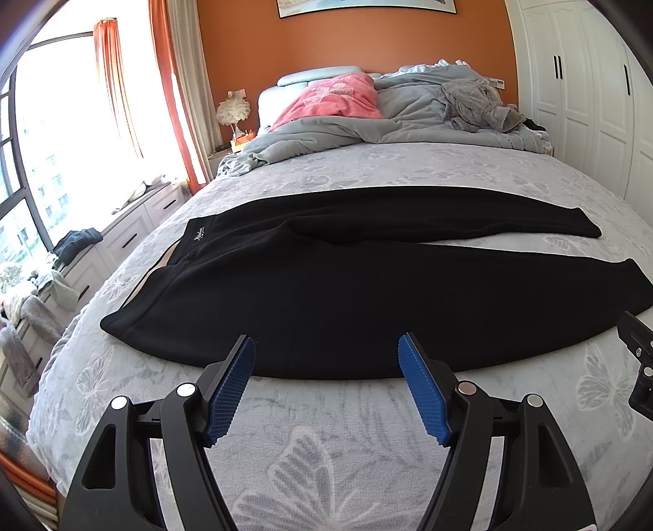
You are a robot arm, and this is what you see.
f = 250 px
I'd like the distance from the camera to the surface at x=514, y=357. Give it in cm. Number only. 17.6
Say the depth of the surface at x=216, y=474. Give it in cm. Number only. 13.9
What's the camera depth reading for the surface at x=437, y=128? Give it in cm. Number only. 101.6
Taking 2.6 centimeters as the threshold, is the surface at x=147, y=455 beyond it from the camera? yep
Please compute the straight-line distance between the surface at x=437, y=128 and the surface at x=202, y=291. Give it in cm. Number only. 124.9
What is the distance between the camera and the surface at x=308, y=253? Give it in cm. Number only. 32.7
